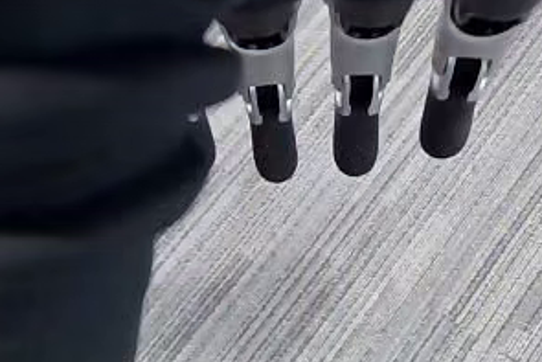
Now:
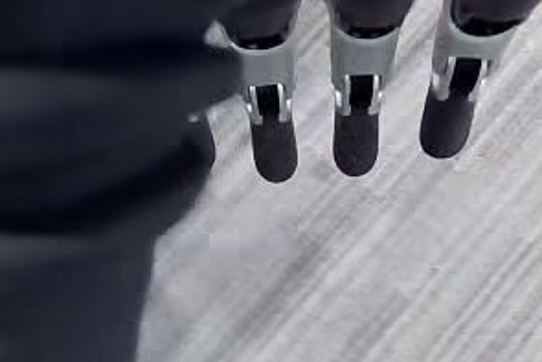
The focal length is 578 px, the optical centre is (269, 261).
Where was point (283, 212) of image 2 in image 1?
hidden
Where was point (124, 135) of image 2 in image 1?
on the gripper
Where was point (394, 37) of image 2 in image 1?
on the gripper
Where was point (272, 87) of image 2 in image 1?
on the gripper
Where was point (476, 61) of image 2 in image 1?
on the gripper
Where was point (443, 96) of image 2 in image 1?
on the gripper
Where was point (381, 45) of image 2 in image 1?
on the gripper
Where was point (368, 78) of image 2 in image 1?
on the gripper
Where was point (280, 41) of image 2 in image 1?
on the gripper
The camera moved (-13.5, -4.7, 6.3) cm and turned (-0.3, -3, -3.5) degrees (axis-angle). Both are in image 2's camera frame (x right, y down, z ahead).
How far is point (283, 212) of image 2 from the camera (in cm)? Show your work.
In image 1: hidden, so can't triangulate
Depth ≈ 67.1 cm
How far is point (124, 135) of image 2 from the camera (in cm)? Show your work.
In image 1: it moves with the camera, so can't triangulate
Depth ≈ 5.6 cm
